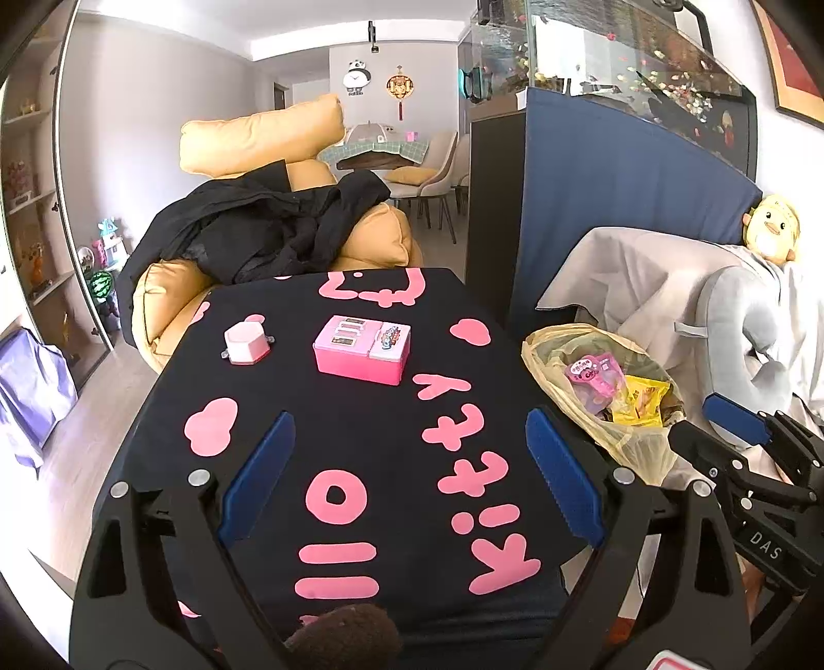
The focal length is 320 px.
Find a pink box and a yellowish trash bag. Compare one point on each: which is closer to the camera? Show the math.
Pink box: pixel (360, 351), depth: about 36.7 cm
Yellowish trash bag: pixel (633, 448), depth: about 28.2 cm
Depths: 28.2 < 36.7
Closer: yellowish trash bag
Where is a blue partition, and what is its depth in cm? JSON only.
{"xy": [618, 205], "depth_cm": 53.8}
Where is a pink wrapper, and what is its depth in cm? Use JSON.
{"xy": [591, 373], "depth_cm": 37.6}
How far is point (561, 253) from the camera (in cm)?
60.2
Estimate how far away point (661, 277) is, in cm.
37.2
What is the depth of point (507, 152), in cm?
57.9
